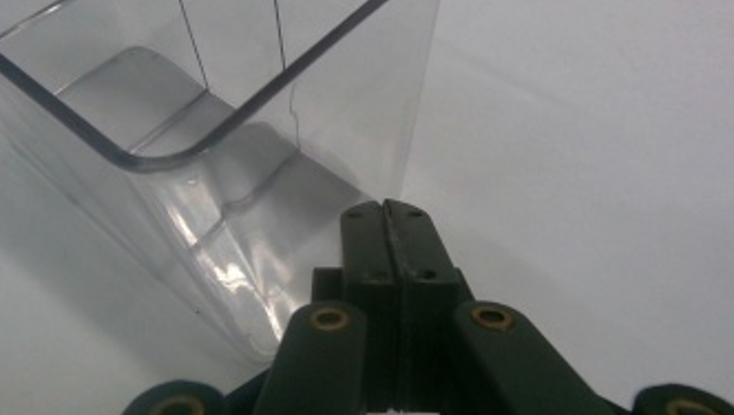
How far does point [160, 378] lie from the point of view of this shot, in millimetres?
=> 118
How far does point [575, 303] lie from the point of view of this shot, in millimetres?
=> 135
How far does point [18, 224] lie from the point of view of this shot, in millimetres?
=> 139
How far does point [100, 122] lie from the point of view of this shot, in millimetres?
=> 160
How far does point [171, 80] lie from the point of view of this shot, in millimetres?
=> 172
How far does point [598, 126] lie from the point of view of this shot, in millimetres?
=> 168
